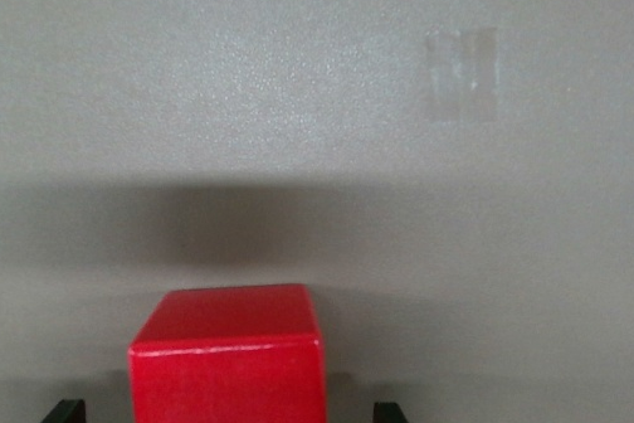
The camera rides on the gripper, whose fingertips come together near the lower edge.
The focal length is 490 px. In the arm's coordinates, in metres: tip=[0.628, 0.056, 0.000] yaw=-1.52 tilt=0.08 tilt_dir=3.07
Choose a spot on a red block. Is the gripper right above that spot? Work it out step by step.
Red block: at (229, 397)
Going straight down, the gripper lands at: (231, 412)
Error right in the image ≈ 0.002 m
Error up in the image ≈ 0.026 m
Image right, in the arm's axes = (cos(yaw), sin(yaw)) = (cos(-1.52), sin(-1.52)) = (0.051, -0.999)
Image up, in the arm's axes = (-sin(yaw), cos(yaw)) = (0.999, 0.051)
Move = error right × image right + error up × image up = 0.002 × (0.051, -0.999) + 0.026 × (0.999, 0.051) = (0.026, -0.001) m
New position = tip + move = (0.628, 0.056) + (0.026, -0.001) = (0.654, 0.055) m
Distance to move = √(0.026² + (-0.001)²) = 0.026 m
Lined up (within 0.02 m)? 0.026 ≥ 0.02, so no
